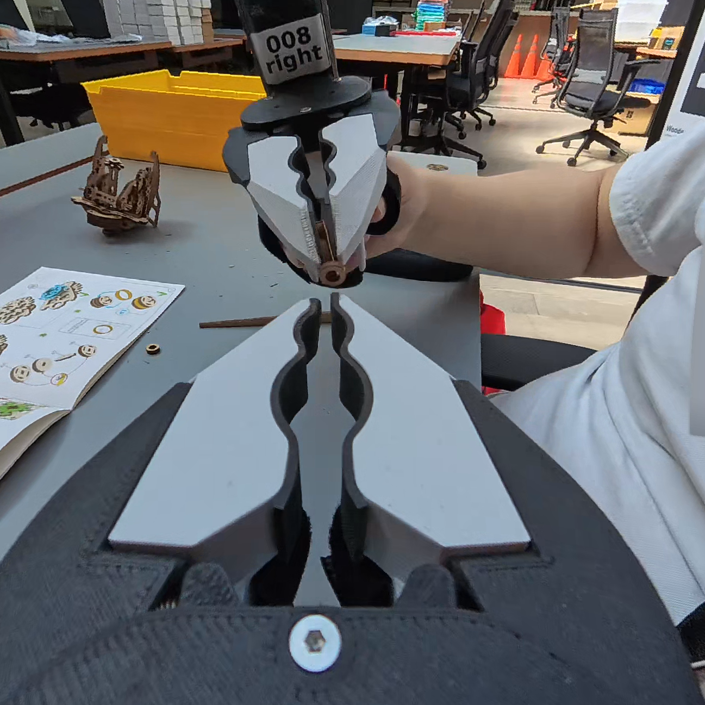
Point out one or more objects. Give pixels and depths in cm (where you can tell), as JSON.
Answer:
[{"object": "thin stick", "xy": [236, 322], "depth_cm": 33.6}, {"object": "partly built wooden model", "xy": [120, 196]}, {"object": "loose ring", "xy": [153, 348]}]

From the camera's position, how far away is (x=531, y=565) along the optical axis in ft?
0.211

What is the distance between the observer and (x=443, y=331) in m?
0.350

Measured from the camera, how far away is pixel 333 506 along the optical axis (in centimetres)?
22.4

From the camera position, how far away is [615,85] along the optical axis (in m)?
3.842

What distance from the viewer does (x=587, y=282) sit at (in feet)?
6.611

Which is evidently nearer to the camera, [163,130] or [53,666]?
[53,666]

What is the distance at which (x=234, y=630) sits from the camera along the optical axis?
0.170 ft

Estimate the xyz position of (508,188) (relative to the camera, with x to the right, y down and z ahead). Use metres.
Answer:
(0.124, -0.133, 0.356)

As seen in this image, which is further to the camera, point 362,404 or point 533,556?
point 362,404

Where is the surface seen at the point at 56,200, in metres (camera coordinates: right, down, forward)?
(-0.363, -0.187, 0.510)

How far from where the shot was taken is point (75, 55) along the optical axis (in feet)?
6.426

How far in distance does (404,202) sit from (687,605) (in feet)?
0.838

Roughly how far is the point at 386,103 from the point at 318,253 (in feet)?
0.380

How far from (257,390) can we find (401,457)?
0.111ft

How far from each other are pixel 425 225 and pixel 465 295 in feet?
0.307

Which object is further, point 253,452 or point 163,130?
point 163,130

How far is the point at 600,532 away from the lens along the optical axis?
0.226 feet
